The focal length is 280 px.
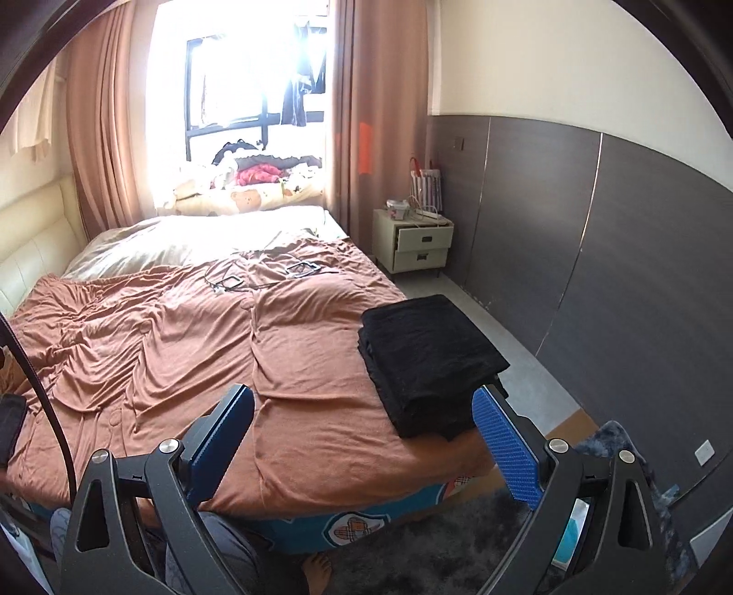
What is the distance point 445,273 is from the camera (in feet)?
6.687

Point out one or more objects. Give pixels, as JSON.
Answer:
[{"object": "bed", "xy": [237, 357]}]
